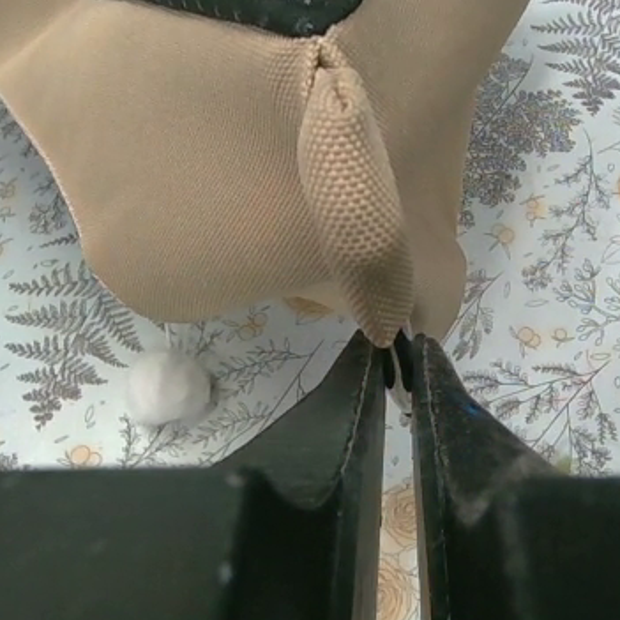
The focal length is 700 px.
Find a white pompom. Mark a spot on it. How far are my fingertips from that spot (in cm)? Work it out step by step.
Where the fingertips would meet: at (400, 351), depth ≈ 14.9 cm
White pompom: at (166, 384), depth ≈ 37.2 cm
Ahead = object depth − fingertip depth = 37.2 − 14.9 = 22.3 cm
Right of the fingertips ≈ -12.8 cm
Down from the fingertips ≈ 4.5 cm
Total distance = √(ahead² + right² + down²) = √(22.3² + (-12.8)² + 4.5²) = 26.1 cm
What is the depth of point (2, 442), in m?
0.355
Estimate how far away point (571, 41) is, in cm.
50.9
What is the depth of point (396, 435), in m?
0.369
